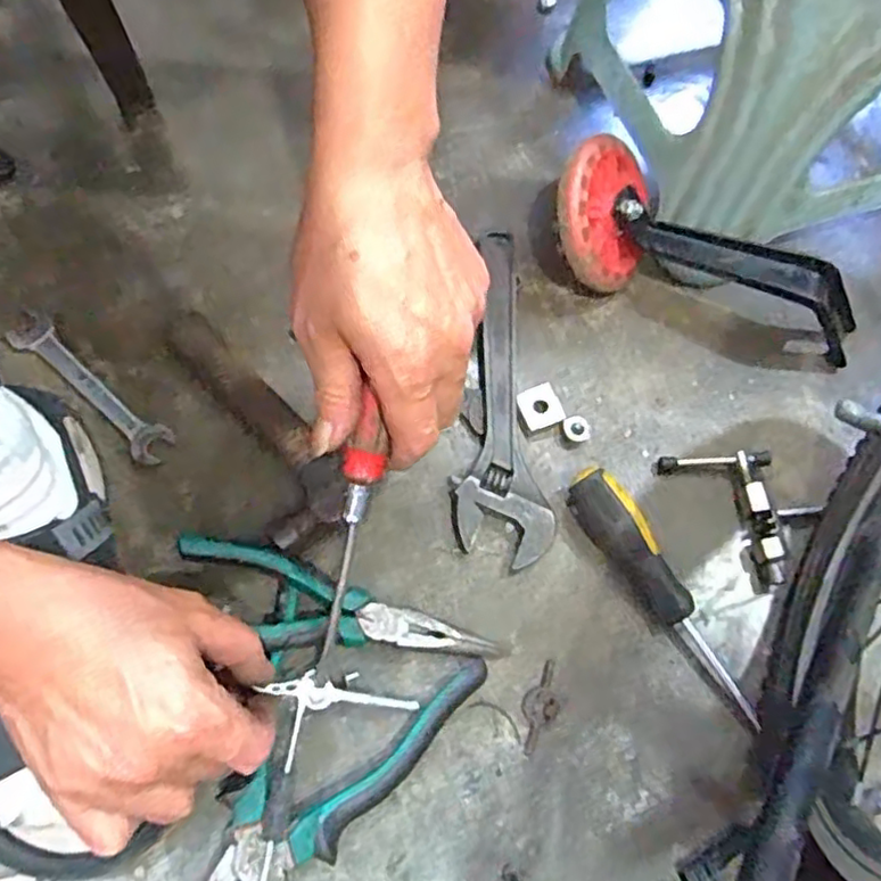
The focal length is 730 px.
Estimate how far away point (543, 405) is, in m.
0.476
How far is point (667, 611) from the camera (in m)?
0.413
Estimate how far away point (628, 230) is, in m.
0.465
